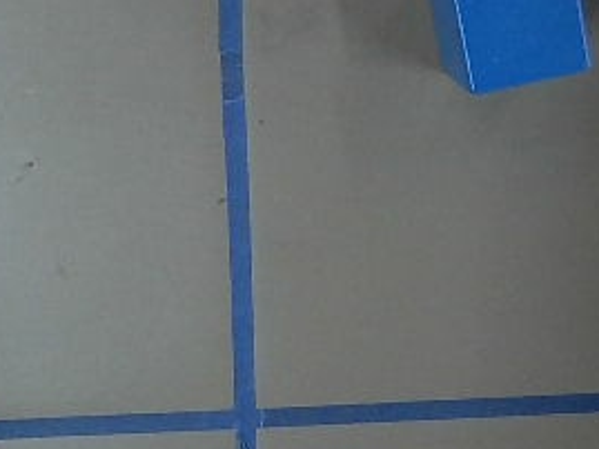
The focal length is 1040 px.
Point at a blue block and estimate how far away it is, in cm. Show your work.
Position in the image: (511, 23)
Endpoints: (438, 32), (580, 3)
Span in pixels = √((580 - 438)² + (32 - 3)²) = 145 px
Physical span ≈ 5.7 cm
Distance from the camera = focal length · physical span / span in pixels = 1040 · 5.7 / 145 = 40.9 cm
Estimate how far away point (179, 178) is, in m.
0.471
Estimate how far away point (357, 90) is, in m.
0.464
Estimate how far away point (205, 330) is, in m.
0.486
